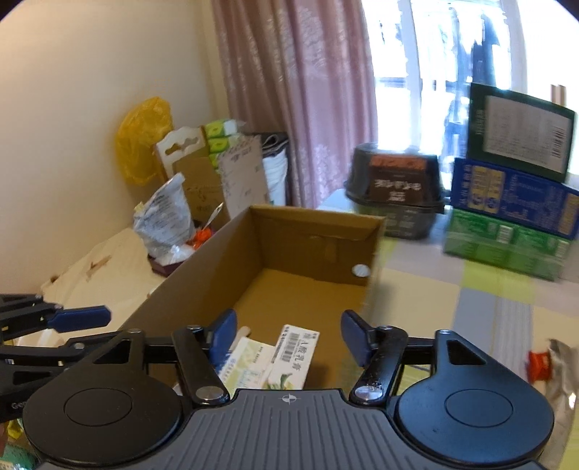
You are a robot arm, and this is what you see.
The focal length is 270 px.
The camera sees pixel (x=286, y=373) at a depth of 24cm.
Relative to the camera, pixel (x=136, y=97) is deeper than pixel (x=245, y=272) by 79cm.
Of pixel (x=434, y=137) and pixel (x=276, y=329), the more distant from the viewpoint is pixel (x=434, y=137).
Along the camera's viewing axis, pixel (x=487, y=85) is 26cm out.
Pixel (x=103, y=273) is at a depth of 104cm.
